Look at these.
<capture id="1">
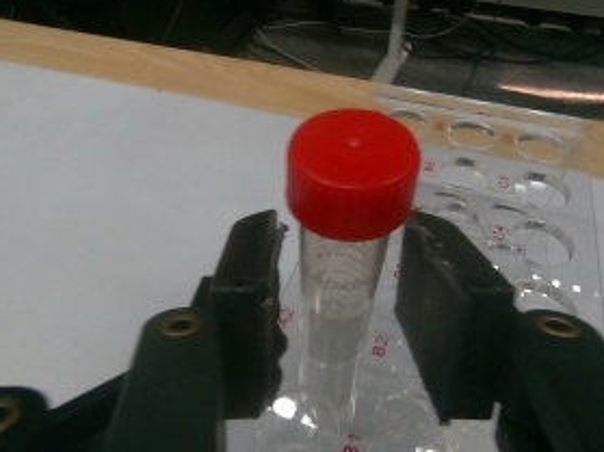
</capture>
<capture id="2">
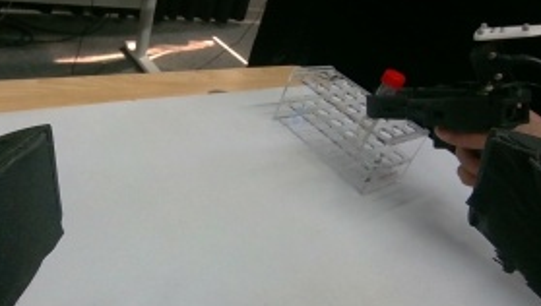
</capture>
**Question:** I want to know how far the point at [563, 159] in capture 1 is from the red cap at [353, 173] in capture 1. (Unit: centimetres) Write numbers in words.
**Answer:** Thirteen centimetres

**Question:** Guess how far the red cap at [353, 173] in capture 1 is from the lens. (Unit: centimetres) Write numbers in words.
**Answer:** Six centimetres

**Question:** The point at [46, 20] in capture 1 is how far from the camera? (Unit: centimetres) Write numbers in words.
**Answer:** One hundred thirty-seven centimetres

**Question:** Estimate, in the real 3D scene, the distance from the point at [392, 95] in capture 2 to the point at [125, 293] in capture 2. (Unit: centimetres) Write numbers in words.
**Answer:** Thirty-one centimetres

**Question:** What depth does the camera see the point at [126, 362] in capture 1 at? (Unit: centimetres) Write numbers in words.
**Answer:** Nineteen centimetres

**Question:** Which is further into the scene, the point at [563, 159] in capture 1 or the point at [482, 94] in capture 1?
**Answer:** The point at [482, 94] in capture 1

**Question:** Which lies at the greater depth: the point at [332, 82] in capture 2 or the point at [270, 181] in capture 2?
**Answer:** The point at [332, 82] in capture 2

